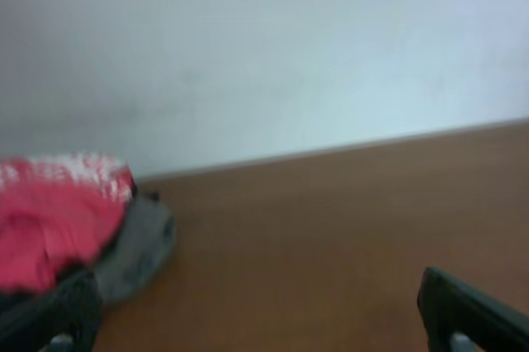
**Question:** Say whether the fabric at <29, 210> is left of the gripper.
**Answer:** Yes.

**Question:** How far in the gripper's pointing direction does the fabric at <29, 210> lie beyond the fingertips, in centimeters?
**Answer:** 17.7 centimeters.

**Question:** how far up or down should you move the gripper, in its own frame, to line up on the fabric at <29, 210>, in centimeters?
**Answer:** 9.0 centimeters down.

